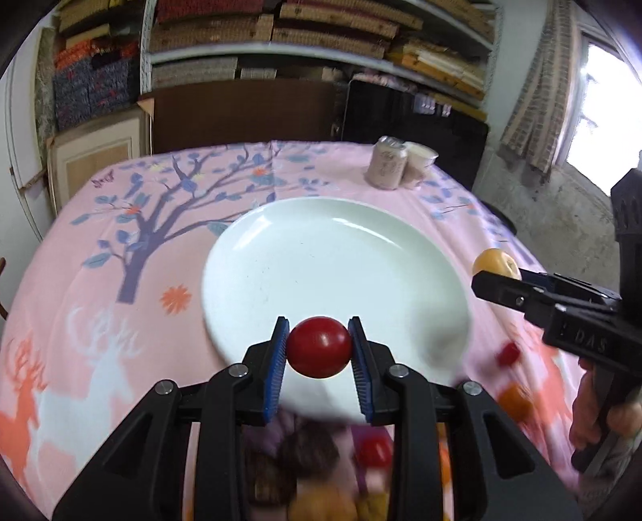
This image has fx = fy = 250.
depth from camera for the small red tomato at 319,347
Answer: About 10 cm
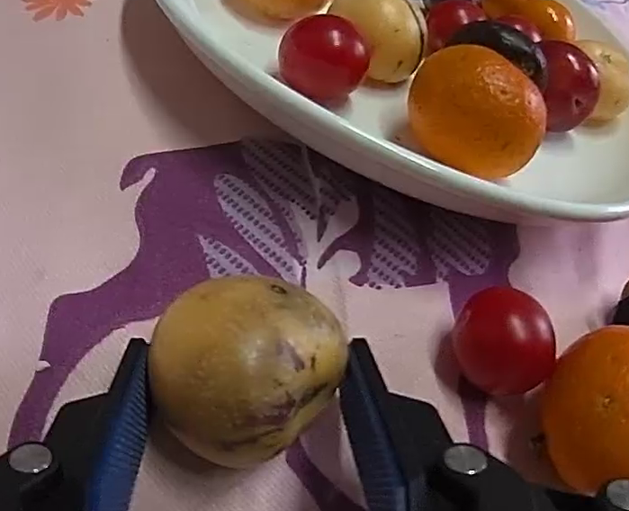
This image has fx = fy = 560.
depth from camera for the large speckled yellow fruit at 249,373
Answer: About 10 cm
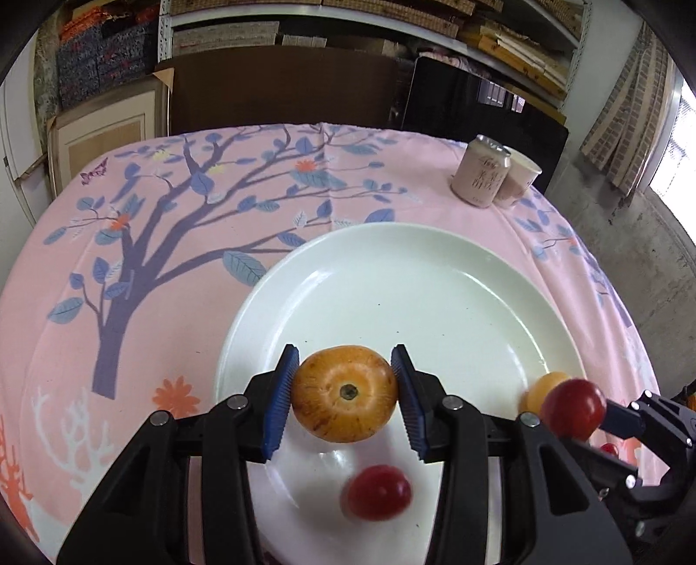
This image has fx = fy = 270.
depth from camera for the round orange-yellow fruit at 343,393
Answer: About 10 cm
